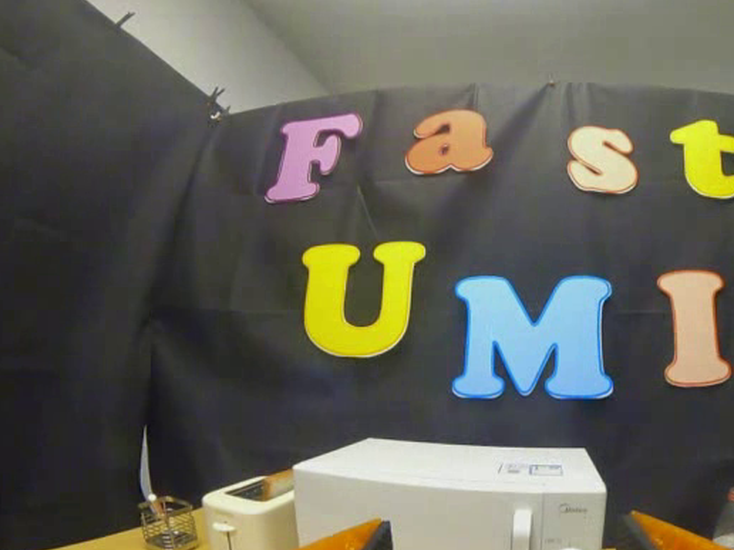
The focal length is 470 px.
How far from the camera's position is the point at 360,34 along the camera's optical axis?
95.10 inches

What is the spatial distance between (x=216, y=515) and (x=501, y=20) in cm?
261.6

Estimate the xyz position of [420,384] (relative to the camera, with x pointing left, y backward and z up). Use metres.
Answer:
(-0.109, -0.970, -0.268)

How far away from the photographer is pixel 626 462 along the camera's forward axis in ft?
2.498

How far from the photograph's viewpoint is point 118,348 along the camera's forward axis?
3.621ft

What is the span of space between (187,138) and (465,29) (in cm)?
169.2

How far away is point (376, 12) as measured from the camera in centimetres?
224.3

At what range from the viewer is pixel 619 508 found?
72.9cm

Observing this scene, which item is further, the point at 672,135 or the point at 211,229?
the point at 211,229

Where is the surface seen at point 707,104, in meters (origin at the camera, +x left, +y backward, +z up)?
(-0.902, -0.994, 0.619)

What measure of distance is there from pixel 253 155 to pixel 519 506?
1285 millimetres

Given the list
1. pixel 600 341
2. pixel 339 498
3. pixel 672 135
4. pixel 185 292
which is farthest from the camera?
pixel 185 292

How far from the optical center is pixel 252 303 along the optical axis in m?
1.179

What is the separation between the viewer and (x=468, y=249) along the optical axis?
104.9 centimetres

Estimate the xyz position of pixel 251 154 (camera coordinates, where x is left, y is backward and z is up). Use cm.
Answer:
(37.5, -137.6, 42.6)

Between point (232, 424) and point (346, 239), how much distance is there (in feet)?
1.948

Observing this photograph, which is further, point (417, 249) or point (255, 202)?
point (255, 202)

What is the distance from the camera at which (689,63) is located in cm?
185.4

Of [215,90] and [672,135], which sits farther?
[215,90]

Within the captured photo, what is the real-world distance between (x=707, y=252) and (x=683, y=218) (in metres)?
0.113

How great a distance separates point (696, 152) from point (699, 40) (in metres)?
1.545

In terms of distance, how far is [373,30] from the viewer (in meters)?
2.363

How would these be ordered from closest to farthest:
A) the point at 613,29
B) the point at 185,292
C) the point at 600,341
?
the point at 600,341 < the point at 185,292 < the point at 613,29
